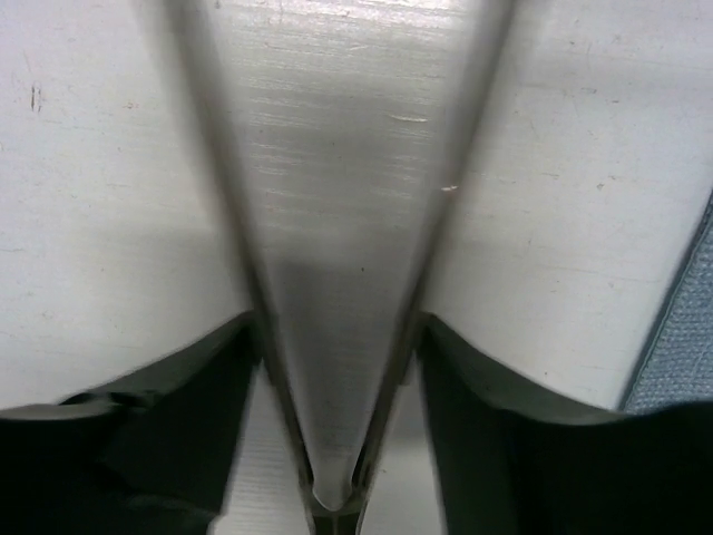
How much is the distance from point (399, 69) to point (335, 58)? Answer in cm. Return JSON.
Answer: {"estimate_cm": 1.7}
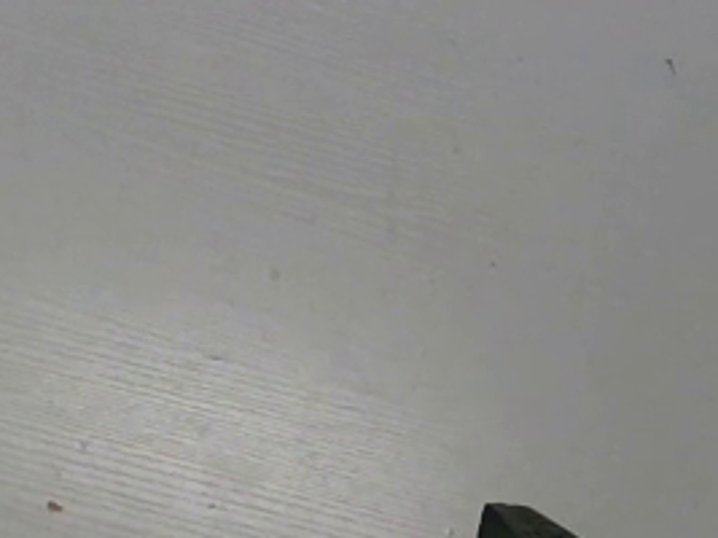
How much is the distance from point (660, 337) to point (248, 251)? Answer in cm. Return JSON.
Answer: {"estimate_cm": 21.8}
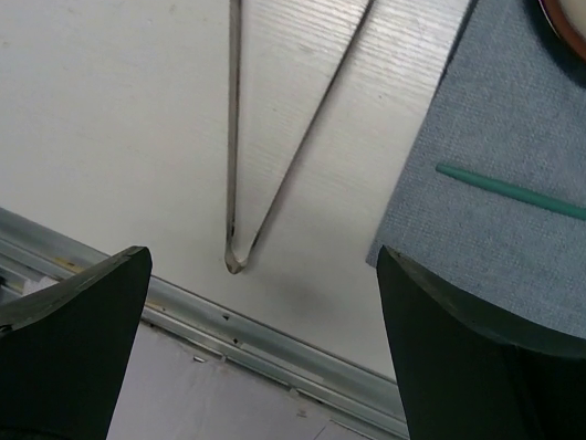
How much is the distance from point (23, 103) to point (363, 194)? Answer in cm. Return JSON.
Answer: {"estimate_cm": 27.9}
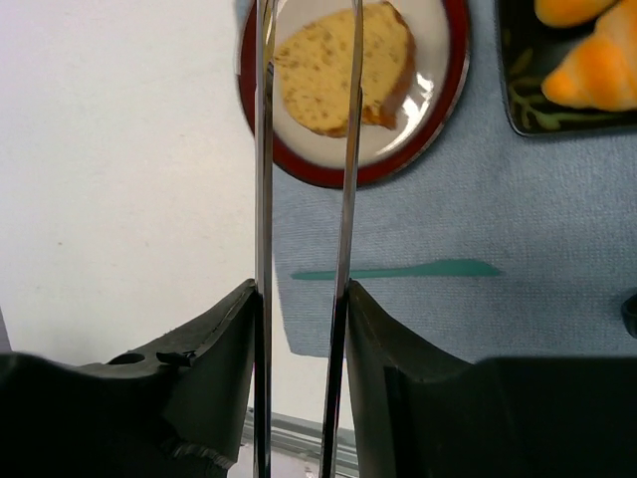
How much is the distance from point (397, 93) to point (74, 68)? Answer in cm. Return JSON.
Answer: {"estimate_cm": 43.7}
